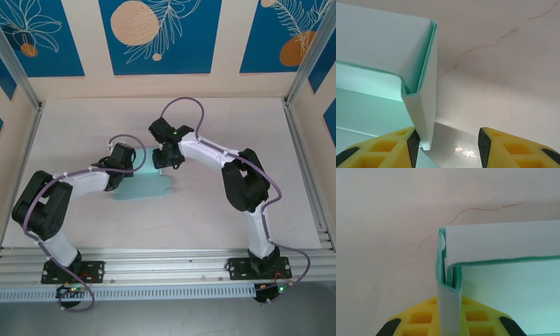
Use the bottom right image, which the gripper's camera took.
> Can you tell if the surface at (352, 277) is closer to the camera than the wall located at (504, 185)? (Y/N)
Y.
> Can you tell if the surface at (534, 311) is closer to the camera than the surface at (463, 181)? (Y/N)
Y.
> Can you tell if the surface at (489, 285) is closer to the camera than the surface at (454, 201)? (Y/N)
Y.
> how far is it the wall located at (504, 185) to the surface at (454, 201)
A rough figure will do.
approx 6 cm
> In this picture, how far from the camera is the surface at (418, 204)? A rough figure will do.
That's 16 cm.
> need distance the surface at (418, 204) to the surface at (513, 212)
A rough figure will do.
11 cm
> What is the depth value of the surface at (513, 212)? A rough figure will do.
About 15 cm from the camera.
